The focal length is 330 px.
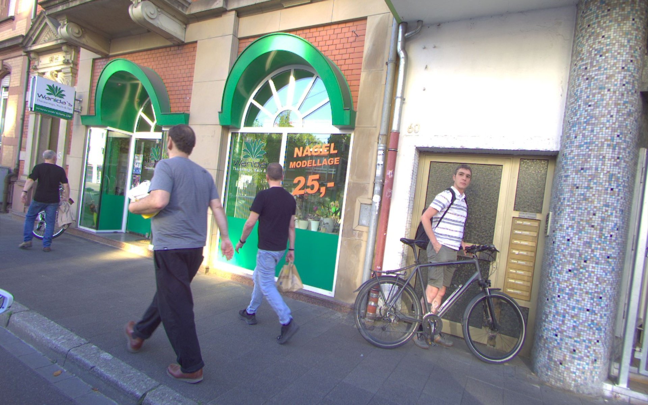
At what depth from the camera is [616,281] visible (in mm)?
3022

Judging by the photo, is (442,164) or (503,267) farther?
(442,164)

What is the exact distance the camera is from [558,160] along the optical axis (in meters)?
3.68

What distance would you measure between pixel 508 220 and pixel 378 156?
1718mm

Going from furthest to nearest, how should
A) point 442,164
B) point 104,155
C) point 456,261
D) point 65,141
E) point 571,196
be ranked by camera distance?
point 65,141 → point 104,155 → point 442,164 → point 456,261 → point 571,196

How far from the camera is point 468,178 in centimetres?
364

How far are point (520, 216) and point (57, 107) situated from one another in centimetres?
905

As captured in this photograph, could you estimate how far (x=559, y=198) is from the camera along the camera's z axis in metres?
3.35

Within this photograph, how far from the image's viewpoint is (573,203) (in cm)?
313

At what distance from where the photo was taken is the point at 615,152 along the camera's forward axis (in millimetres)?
2946

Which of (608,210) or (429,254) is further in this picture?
(429,254)

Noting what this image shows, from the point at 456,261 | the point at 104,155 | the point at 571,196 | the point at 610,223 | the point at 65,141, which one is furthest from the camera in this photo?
the point at 65,141

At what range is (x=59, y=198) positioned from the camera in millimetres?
5906

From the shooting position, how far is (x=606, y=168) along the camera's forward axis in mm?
2973

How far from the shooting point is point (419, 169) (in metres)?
4.39

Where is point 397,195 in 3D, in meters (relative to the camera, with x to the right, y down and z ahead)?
(0.93, -0.20, 4.29)

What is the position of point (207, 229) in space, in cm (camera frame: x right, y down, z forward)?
(-93, 14, 264)

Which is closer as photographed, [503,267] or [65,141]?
[503,267]

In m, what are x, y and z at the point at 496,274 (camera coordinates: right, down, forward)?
(2.01, 0.71, 3.91)

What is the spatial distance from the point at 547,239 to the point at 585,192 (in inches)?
29.5

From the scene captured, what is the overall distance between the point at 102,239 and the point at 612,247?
27.1ft

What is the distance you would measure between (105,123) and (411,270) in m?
7.07

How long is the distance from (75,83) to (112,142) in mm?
2098
